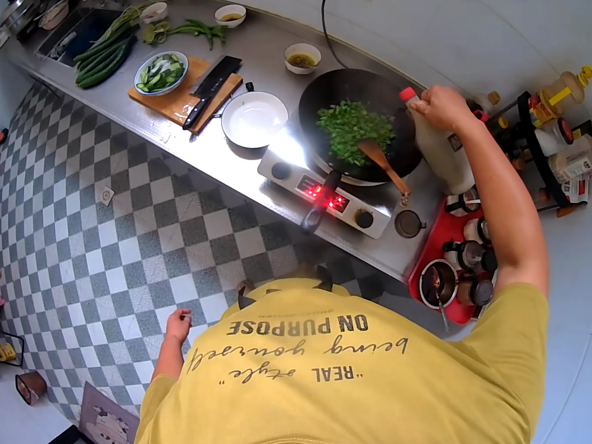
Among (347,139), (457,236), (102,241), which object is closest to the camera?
(347,139)

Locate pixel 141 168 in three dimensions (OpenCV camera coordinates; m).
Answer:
(-0.929, -0.316, 1.398)

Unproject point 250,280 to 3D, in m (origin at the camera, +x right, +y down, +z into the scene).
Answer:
(-0.236, 0.303, 1.367)

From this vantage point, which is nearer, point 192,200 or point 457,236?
point 457,236

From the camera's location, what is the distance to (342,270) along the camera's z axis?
135.3cm

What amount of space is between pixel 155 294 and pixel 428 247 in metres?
1.357

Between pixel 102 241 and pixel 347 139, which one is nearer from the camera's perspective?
pixel 347 139

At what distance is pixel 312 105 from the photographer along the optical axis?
60.3 centimetres

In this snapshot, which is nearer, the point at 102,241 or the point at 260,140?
the point at 260,140

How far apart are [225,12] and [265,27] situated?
162mm

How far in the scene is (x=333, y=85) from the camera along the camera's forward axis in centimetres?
64.4

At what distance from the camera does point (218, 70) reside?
0.705 meters

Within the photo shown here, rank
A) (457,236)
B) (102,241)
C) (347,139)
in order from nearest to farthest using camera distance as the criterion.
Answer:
(347,139), (457,236), (102,241)

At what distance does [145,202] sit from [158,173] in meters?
0.179

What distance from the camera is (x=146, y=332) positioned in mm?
1276

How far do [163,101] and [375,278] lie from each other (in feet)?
4.077

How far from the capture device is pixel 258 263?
137.7cm

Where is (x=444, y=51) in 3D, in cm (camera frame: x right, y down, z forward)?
(42.1, -49.6, 57.4)

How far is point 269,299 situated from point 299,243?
1.044 metres

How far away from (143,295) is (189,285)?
0.302 metres

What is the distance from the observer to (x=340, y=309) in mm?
305

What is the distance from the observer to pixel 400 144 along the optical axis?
65.7 centimetres

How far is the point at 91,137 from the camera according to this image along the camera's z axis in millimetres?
1419
